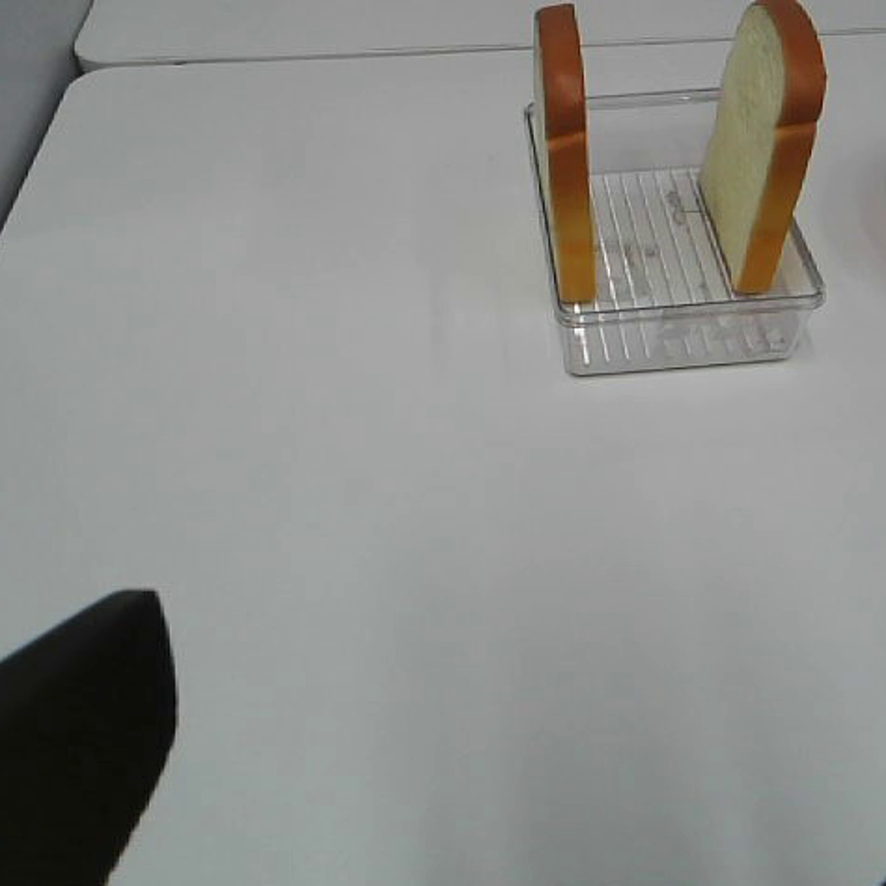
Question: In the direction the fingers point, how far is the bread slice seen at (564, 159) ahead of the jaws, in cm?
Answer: 35.9 cm.

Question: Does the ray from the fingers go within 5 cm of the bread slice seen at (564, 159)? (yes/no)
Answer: Yes.

